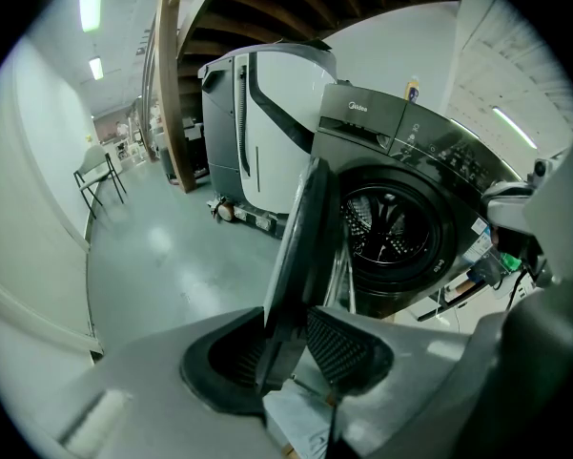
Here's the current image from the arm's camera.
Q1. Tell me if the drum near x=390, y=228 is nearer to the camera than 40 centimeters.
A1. No.

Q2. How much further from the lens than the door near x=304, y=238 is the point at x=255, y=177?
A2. 61.2 centimeters.

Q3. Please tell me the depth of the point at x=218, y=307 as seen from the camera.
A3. 64.3 centimeters.

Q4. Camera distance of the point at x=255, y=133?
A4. 57.1 centimeters.

